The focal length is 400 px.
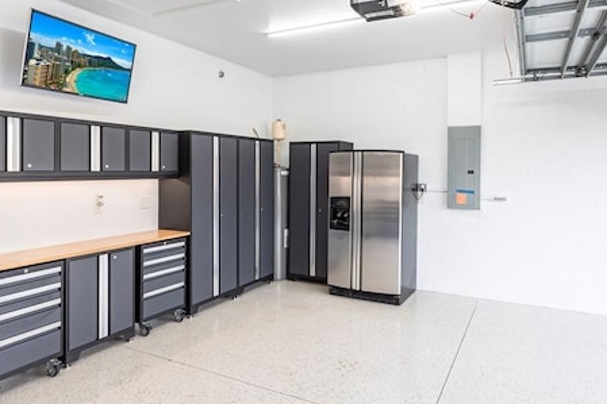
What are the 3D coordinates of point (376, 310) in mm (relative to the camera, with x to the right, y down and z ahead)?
(853, 1241, 4666)

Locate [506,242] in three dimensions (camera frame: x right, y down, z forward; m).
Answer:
(2.48, 0.49, 4.78)

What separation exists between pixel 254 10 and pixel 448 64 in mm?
2600

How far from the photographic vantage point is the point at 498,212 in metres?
4.80

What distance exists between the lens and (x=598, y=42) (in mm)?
2928

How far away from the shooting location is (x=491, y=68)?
474 cm

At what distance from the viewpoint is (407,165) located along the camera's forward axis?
16.2 feet

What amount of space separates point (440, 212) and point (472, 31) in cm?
225

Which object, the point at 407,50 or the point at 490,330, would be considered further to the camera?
the point at 407,50

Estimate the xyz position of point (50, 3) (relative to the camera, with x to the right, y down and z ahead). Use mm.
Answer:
(-2222, -1764, 3665)

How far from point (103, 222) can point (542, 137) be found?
16.0 feet

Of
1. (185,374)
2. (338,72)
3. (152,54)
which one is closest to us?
(185,374)

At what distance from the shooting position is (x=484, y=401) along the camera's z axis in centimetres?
274

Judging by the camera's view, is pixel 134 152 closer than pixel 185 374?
No

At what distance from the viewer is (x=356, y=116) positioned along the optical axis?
227 inches

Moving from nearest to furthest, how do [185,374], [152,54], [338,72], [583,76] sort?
[185,374] → [583,76] → [152,54] → [338,72]

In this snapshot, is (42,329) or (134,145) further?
(134,145)

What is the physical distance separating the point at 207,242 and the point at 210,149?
106cm

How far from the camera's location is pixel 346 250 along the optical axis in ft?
16.8

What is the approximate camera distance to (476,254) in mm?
4969

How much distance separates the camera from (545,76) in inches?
156

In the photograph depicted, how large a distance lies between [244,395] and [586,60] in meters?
4.11

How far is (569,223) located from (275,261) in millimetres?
3786
